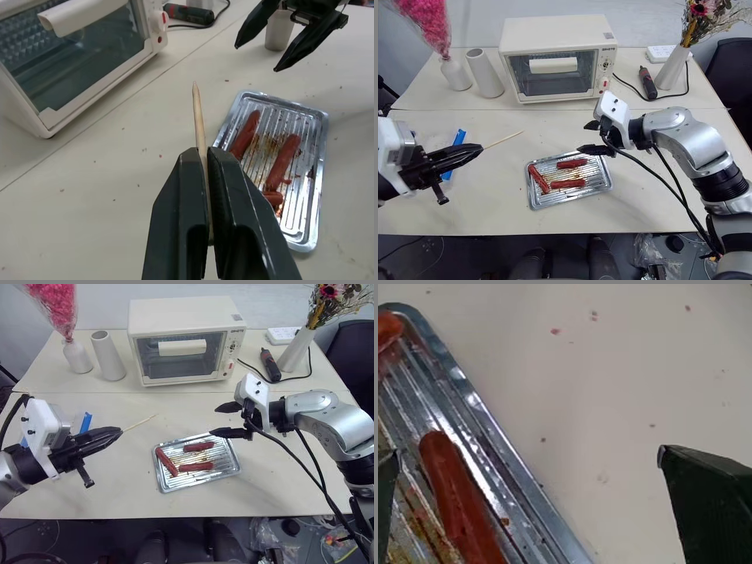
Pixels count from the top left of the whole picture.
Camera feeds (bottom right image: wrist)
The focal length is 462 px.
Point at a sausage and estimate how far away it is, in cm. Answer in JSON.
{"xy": [468, 521], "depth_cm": 19.1}
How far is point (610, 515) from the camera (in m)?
0.22
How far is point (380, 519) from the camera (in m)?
0.09
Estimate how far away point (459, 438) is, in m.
0.22
